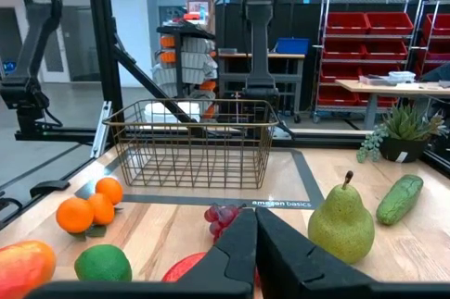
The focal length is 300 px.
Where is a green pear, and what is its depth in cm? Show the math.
Location: (340, 230)
Opposite edges: (325, 201), (373, 240)
Size in the image = √((373 − 325)² + (240 − 201)²) = 62 px
Actual size ≈ 6.7 cm
Distance = focal length × actual size ÷ size in the image = 300 × 6.7 ÷ 62 = 32.4 cm
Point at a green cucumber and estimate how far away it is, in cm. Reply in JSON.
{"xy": [399, 202], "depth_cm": 42.6}
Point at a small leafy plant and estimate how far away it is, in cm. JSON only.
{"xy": [406, 125], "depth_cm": 60.3}
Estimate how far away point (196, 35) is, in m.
2.64
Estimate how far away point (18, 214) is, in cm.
44.0
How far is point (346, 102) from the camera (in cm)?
423.5
